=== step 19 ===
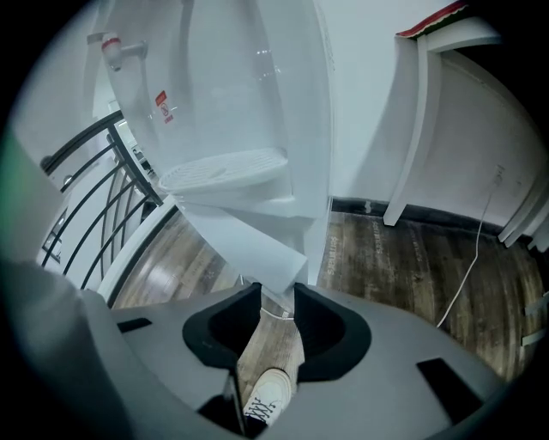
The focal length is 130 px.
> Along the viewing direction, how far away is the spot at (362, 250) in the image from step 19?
About 479 mm.
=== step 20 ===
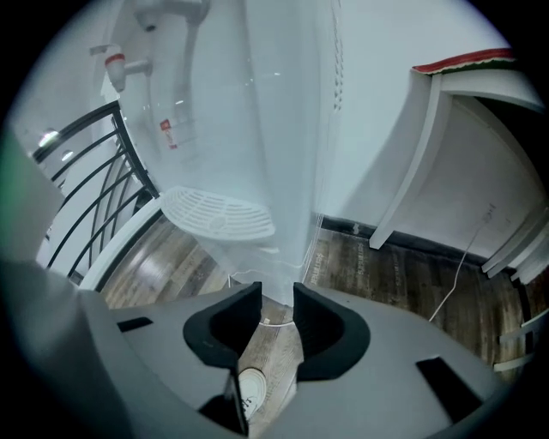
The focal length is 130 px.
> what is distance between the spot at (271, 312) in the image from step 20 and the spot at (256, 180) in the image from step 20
About 498 mm.
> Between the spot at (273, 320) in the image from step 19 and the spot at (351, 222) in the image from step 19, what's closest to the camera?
The spot at (273, 320) in the image from step 19.
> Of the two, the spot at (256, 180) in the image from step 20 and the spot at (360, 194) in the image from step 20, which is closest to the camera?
The spot at (256, 180) in the image from step 20.
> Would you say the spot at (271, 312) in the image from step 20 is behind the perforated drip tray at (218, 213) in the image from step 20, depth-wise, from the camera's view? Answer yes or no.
Yes.
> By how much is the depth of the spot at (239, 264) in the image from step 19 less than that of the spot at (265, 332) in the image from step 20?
268 mm.
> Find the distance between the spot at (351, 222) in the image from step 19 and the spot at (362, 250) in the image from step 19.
About 156 mm.
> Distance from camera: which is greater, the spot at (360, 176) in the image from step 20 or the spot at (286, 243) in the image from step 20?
The spot at (360, 176) in the image from step 20.
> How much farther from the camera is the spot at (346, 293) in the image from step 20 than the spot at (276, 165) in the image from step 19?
364 mm.
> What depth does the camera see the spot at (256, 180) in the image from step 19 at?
About 93 mm.
